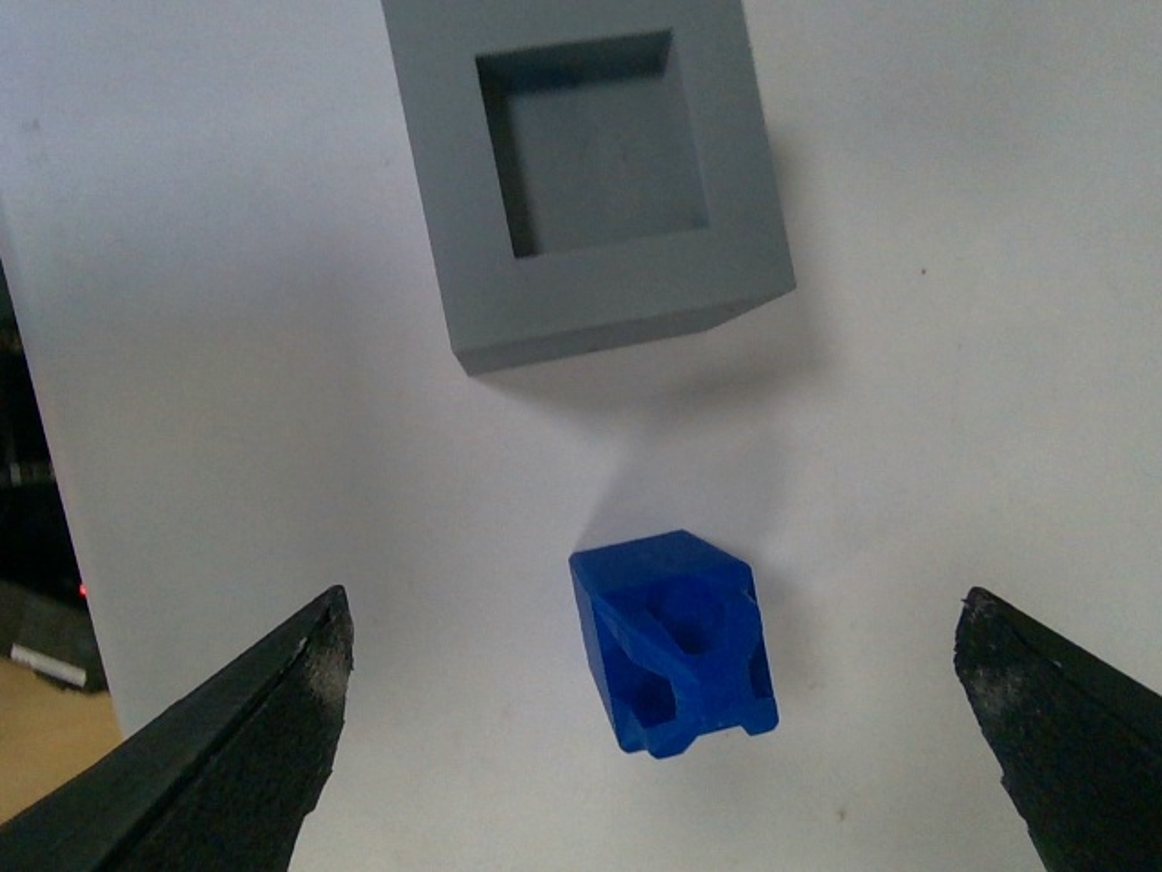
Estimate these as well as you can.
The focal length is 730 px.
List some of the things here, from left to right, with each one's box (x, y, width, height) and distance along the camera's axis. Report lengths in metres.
gray square block: [383, 0, 410, 374], 0.193 m
blue plastic block: [570, 530, 209, 228], 0.196 m

